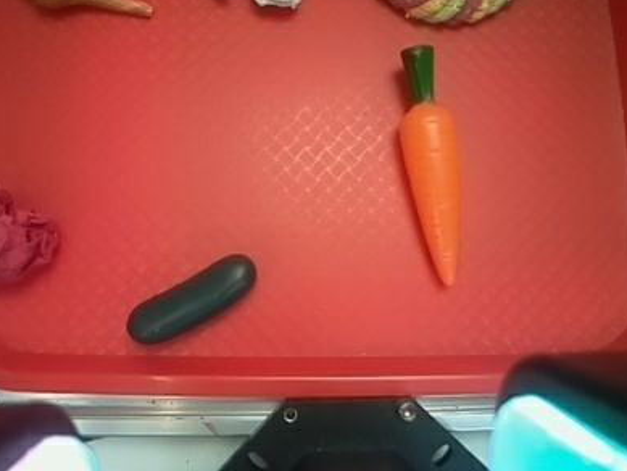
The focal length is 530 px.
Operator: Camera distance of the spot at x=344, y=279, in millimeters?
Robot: 300 millimeters
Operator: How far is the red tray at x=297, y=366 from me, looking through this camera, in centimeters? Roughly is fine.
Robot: 29 centimeters
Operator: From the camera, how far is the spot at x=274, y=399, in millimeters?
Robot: 288 millimeters
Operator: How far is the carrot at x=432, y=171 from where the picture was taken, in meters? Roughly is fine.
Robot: 0.29 meters
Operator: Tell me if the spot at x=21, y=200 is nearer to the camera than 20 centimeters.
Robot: Nope
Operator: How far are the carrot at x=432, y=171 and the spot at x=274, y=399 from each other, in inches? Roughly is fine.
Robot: 6 inches
